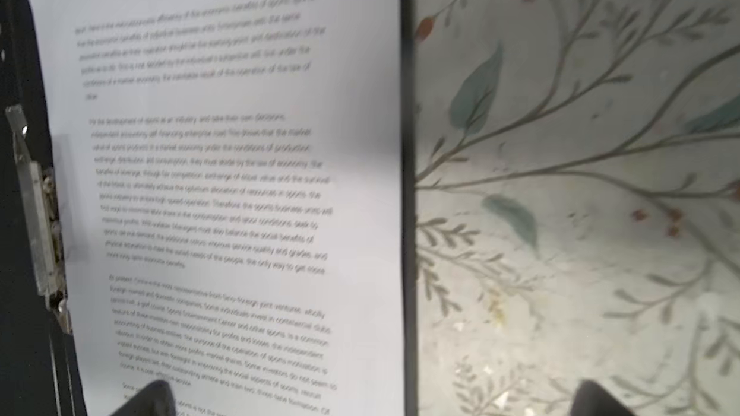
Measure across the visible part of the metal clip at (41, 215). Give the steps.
Physical size ≈ 12.7 cm
Endpoints: (23, 111), (62, 329)
Apparent size = sqrt((62 - 23)^2 + (329 - 111)^2) = 221 px
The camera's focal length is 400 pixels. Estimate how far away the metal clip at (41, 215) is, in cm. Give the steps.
Depth = focal length * physical size / apparent size = 400 * 12.7 / 221 = 23.0 cm
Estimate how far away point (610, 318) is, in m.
0.14
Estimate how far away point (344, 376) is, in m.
0.18
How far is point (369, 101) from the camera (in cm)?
16.1
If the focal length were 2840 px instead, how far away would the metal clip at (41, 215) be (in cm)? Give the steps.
Depth = focal length * physical size / apparent size = 2840 * 12.7 / 221 = 163.2 cm
